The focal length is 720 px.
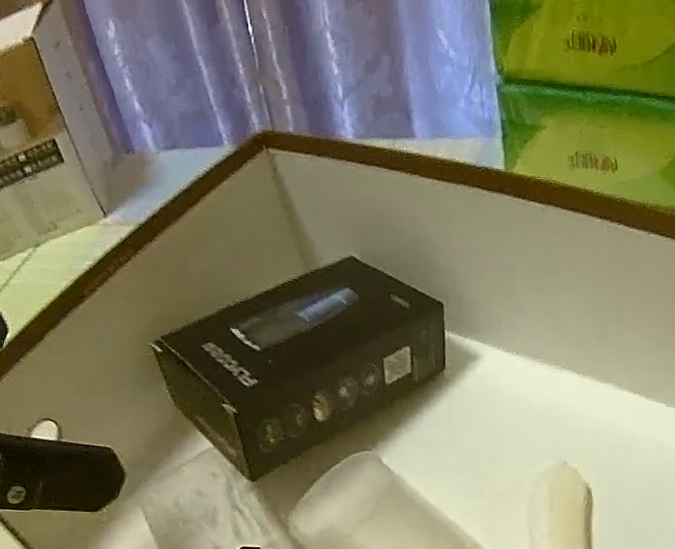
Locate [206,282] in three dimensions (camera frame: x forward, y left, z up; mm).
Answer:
(402, 72, -3)

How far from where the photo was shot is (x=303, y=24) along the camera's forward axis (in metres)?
1.402

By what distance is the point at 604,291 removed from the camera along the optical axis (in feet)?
1.049

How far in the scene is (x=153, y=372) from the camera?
1.256 ft

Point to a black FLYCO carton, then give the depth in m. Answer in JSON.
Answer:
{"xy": [302, 363], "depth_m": 0.335}

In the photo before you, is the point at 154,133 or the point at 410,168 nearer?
the point at 410,168

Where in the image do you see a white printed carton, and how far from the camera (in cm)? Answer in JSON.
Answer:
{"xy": [14, 133], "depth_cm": 55.4}

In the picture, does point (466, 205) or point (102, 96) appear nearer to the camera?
point (466, 205)

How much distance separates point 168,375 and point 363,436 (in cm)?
10.4

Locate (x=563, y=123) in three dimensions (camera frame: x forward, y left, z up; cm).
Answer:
(46.2, -14.5, 10.2)

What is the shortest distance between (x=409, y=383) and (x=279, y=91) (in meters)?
1.186

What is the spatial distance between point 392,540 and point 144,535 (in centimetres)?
13.8

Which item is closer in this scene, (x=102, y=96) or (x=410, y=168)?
(x=410, y=168)

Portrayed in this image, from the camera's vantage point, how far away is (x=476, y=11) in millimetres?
1374

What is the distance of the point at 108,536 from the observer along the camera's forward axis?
0.358 meters

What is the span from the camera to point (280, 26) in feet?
4.545

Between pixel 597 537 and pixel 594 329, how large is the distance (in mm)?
101

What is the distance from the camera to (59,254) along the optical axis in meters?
0.599

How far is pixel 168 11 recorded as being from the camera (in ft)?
4.737
